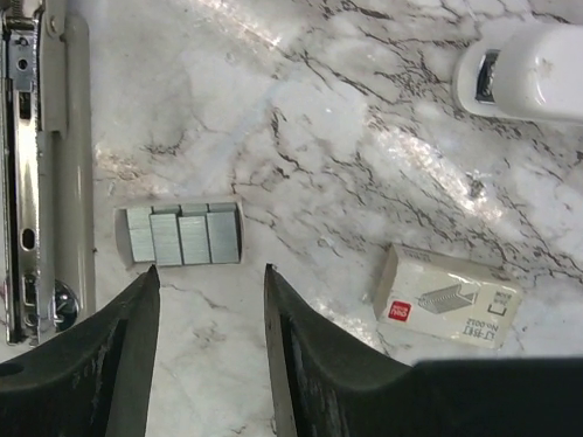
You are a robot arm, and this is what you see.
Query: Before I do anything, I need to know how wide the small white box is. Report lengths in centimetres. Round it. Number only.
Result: 3
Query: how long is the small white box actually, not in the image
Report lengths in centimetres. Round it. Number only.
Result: 6
